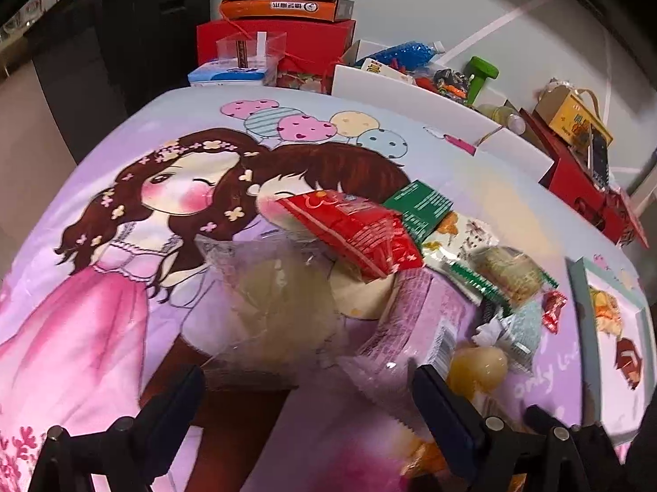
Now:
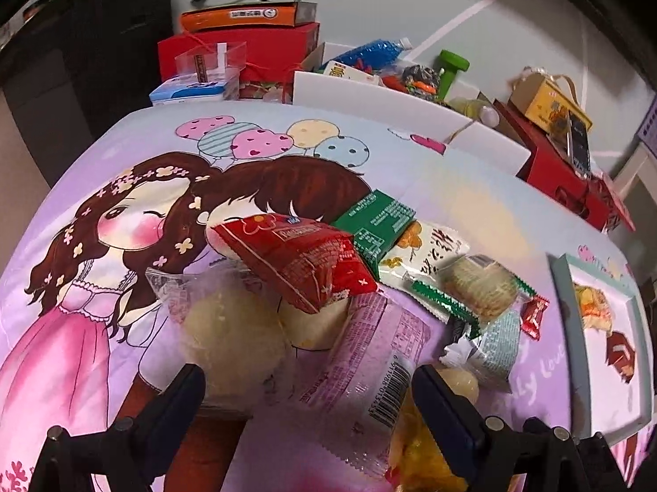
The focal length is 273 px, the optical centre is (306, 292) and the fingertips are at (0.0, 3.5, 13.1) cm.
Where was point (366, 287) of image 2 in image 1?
[413, 263]
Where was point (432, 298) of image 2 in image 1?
[468, 280]
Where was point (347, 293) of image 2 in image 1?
[396, 268]
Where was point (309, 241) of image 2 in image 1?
[369, 216]
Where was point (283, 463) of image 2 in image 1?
[325, 432]
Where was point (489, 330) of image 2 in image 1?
[517, 314]
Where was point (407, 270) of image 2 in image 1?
[445, 255]
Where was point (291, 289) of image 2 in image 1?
[357, 257]
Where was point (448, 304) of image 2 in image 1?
[483, 286]
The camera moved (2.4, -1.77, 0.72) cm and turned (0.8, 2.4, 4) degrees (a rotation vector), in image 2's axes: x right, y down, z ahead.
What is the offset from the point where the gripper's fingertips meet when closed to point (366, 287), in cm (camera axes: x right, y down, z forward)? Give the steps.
Same point in image 1: (413, 263)
Lens distortion: too large to triangulate
Depth by eye ≈ 15.7 cm
Right of the camera = (x - centre x) · depth / focal length = (366 - 306) · 15.7 / 273 = 3.5 cm
Down from the camera = (y - centre y) · depth / focal length = (287 - 292) · 15.7 / 273 = -0.3 cm
From the fingertips = (right, down, depth) - fingertips = (3.5, -0.3, 15.7) - (0.0, 3.5, 13.1) = (3.5, -3.8, 2.6) cm
Would closing now pinch that exact spot? no
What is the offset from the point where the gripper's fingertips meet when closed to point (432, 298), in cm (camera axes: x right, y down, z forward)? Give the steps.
Same point in image 1: (468, 280)
Lens distortion: too large to triangulate
Depth by eye ≈ 16.2 cm
Right of the camera ≈ 8.1 cm
Down from the camera ≈ 0.4 cm
From the fingertips = (right, down, depth) - fingertips = (8.1, 0.4, 16.2) - (0.0, 3.5, 13.1) = (8.1, -3.1, 3.1) cm
Would closing now pinch that exact spot? no
